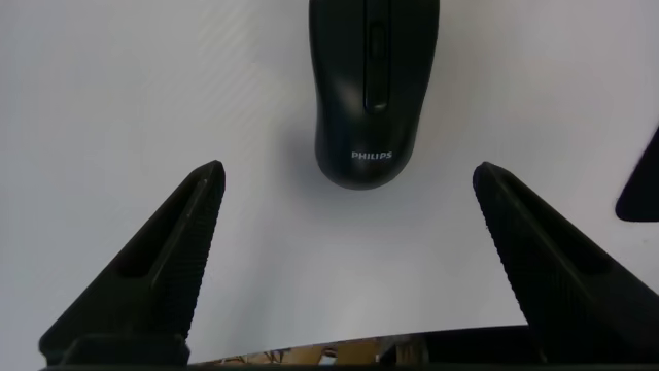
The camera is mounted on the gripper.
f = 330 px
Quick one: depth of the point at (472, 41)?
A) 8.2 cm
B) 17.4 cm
B)

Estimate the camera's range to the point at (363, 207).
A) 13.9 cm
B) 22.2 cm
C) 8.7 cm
B)

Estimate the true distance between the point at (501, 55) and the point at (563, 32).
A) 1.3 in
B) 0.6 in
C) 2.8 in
A)

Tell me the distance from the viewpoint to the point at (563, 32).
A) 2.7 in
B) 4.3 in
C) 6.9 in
C)

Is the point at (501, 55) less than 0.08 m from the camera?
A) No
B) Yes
A)

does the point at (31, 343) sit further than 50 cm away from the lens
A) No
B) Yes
A)

